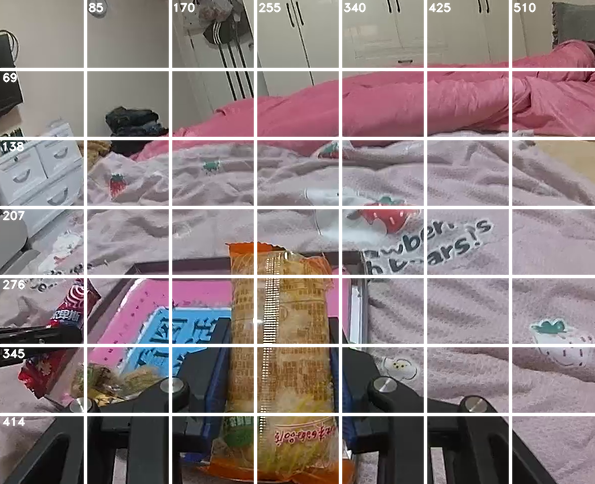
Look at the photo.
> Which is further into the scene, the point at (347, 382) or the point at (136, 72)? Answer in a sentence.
The point at (136, 72), it's more distant.
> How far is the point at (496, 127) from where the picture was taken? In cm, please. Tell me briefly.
Approximately 64.3cm.
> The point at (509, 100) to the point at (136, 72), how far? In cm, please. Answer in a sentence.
The distance is about 270.4cm.
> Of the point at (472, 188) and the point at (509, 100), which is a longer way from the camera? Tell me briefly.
Farther: the point at (509, 100)
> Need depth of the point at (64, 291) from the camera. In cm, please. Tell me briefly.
Depth: 37.2cm.
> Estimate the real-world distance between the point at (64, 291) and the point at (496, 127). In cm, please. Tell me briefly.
99.1cm or so.
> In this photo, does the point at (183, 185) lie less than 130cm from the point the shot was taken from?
yes
